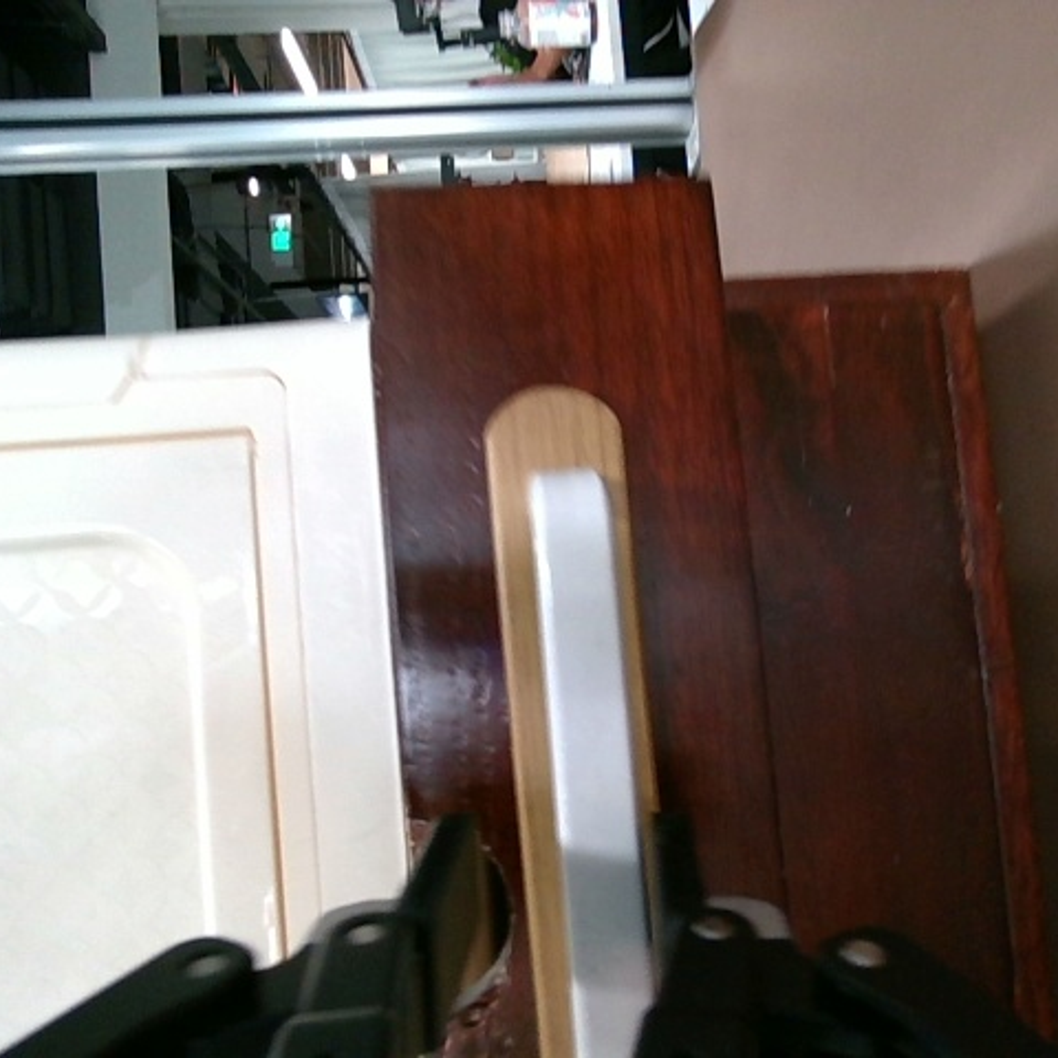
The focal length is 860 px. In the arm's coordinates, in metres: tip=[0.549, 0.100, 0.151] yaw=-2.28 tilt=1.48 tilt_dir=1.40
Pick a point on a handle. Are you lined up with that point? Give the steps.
Handle: pixel (591, 664)
Going straight down, the gripper lands at: (669, 801)
Error right in the image ≈ -0.007 m
Error up in the image ≈ 0.035 m
Image right, in the arm's axes = (cos(yaw), sin(yaw)) = (cos(-2.28), sin(-2.28)) = (-0.651, -0.759)
Image up, in the arm's axes = (-sin(yaw), cos(yaw)) = (0.759, -0.651)
Move = error right × image right + error up × image up = -0.007 × (-0.651, -0.759) + 0.035 × (0.759, -0.651) = (0.031, -0.017) m
New position = tip + move = (0.549, 0.100) + (0.031, -0.017) = (0.580, 0.083) m
Length of the move = √(0.031² + (-0.017)²) = 0.035 m
Lined up (within 0.02 m)? 0.035 ≥ 0.02, so no
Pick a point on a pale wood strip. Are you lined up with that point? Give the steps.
Pale wood strip: pixel (516, 664)
Going straight down, the gripper lands at: (669, 801)
Error right in the image ≈ -0.016 m
Error up in the image ≈ 0.026 m
Image right, in the arm's axes = (cos(yaw), sin(yaw)) = (cos(-2.28), sin(-2.28)) = (-0.651, -0.759)
Image up, in the arm's axes = (-sin(yaw), cos(yaw)) = (0.759, -0.651)
Move = error right × image right + error up × image up = -0.016 × (-0.651, -0.759) + 0.026 × (0.759, -0.651) = (0.030, -0.005) m
New position = tip + move = (0.549, 0.100) + (0.030, -0.005) = (0.579, 0.095) m
Length of the move = √(0.030² + (-0.005)²) = 0.030 m
Lined up (within 0.02 m)? 0.030 ≥ 0.02, so no
